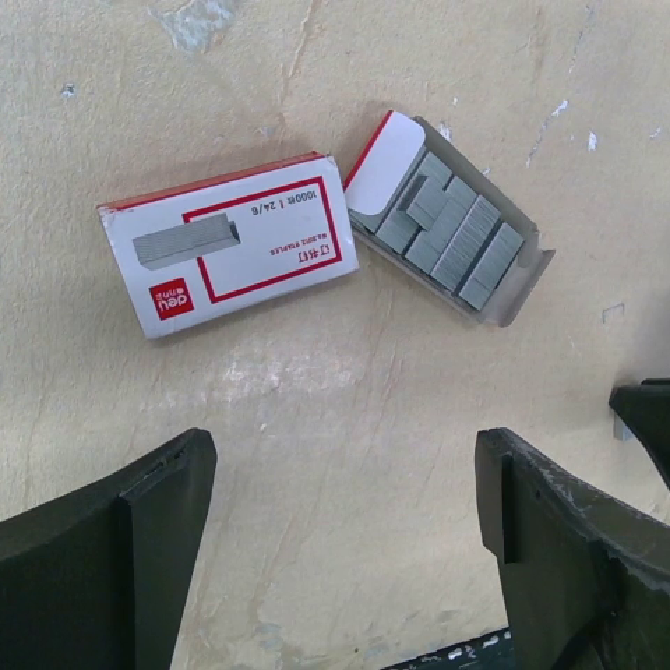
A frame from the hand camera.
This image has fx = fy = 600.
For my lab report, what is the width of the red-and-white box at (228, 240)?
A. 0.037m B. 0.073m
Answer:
A.
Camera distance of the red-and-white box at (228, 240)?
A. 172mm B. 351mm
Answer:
A.
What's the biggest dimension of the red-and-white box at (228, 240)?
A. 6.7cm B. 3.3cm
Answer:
A.
